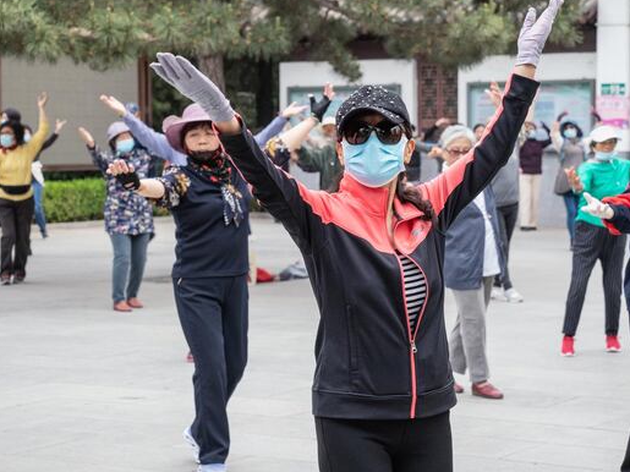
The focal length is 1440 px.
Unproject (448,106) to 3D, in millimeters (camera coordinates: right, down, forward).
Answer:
(2445, -2367, 26311)

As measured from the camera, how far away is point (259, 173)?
12.9 feet

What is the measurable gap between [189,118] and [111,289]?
28.4 feet

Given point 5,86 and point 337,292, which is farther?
point 5,86

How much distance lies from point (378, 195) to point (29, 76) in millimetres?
23173

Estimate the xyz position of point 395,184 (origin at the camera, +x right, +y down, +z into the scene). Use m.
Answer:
(0.23, -0.15, 4.08)

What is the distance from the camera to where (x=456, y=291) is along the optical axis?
9091 millimetres

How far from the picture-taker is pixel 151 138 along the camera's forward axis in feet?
29.4

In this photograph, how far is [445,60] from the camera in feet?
54.1

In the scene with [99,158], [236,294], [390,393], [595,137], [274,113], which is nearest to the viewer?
[390,393]

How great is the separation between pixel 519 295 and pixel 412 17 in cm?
374

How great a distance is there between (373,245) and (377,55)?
912 inches

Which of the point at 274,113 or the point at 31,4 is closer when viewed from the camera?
the point at 31,4

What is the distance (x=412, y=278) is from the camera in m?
3.98

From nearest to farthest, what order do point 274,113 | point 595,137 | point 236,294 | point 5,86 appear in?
1. point 236,294
2. point 595,137
3. point 5,86
4. point 274,113

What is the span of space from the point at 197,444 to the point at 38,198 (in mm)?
15962

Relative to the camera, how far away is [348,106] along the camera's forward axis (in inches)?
160

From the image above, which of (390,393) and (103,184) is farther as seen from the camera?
(103,184)

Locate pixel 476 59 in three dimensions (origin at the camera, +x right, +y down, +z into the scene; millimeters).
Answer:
(1870, -2048, 16608)

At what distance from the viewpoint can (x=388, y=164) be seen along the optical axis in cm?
401

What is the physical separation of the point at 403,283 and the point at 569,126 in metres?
18.3

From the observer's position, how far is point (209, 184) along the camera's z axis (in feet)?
23.5

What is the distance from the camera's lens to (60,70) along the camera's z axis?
89.0 ft
